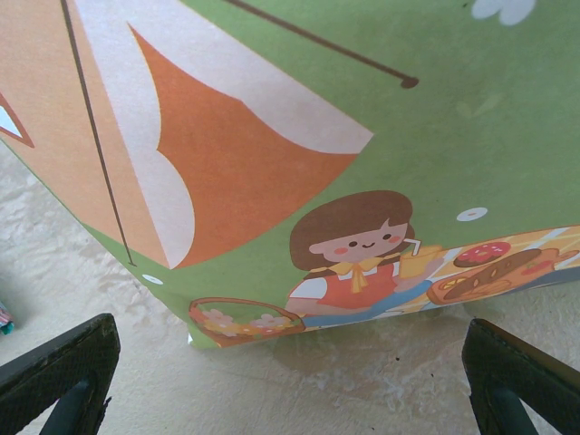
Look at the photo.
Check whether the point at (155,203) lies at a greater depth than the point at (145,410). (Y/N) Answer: N
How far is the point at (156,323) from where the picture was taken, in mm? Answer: ~170 millimeters
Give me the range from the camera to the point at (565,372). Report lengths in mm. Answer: ~67 millimeters
